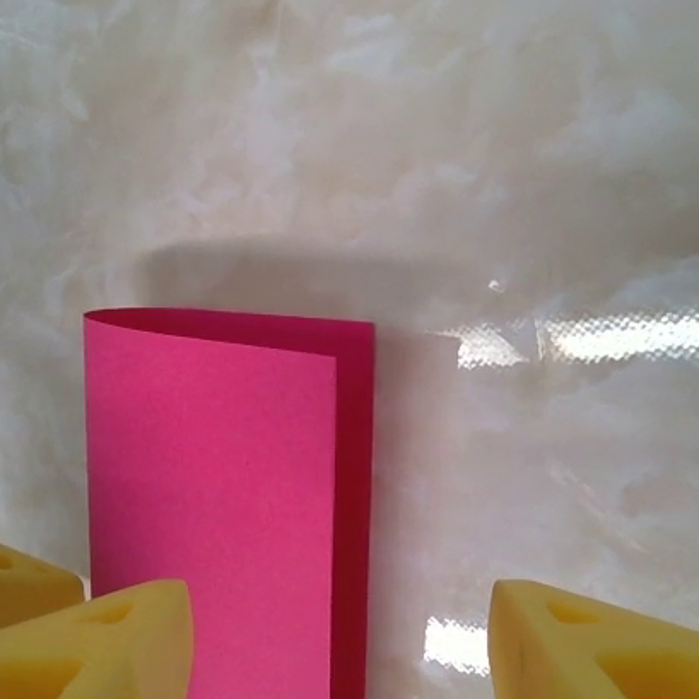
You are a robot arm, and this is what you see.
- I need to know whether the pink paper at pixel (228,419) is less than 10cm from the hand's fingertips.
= yes
